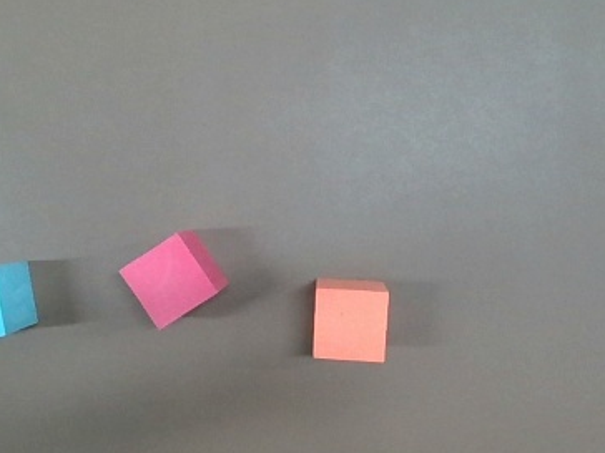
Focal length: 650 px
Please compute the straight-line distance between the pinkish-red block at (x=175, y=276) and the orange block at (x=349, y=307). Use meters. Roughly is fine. ~0.14 m
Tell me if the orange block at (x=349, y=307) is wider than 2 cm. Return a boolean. true
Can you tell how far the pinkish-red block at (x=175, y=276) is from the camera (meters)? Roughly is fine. ~0.52 m
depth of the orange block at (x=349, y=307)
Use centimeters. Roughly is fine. ~52 cm
